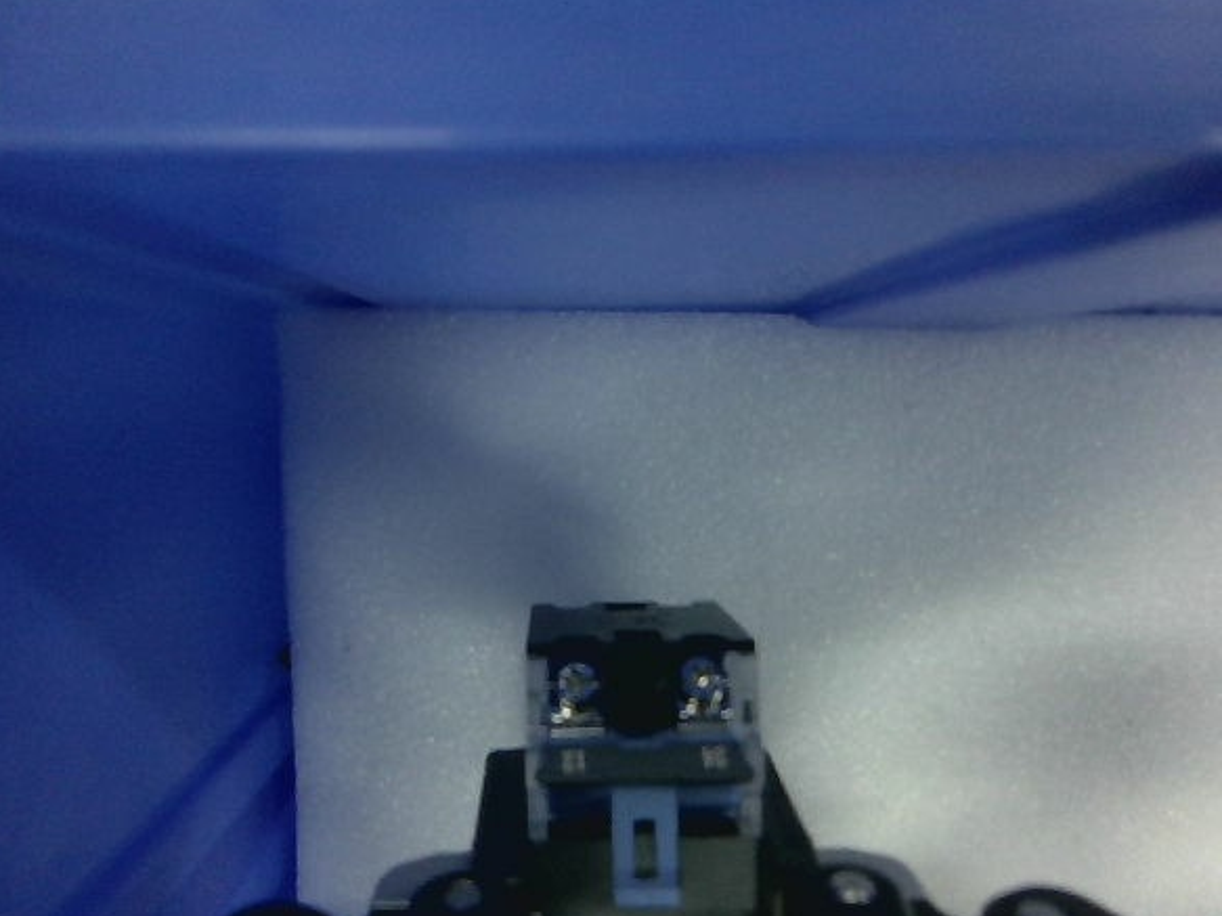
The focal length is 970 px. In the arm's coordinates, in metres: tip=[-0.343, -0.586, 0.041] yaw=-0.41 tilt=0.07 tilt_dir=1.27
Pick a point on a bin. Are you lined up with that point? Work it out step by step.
Bin: pixel (147, 160)
Spot straight below the gripper: (627, 810)
Error right in the picture ~ -0.036 m
Error up in the picture ~ 0.083 m
Picture right, in the arm's axes = (cos(yaw), sin(yaw)) = (cos(-0.41), sin(-0.41)) = (0.917, -0.399)
Picture up, in the arm's axes = (-sin(yaw), cos(yaw)) = (0.399, 0.917)
Move = error right * picture right + error up * picture up = -0.036 * (0.917, -0.399) + 0.083 * (0.399, 0.917) = (0.000, 0.090) m
New position = tip + move = (-0.343, -0.586) + (0.000, 0.090) = (-0.343, -0.496) m
Length of the move = sqrt(0.000**2 + 0.090**2) = 0.090 m
Lined up (within 0.02 m)? 0.090 >= 0.02, so no
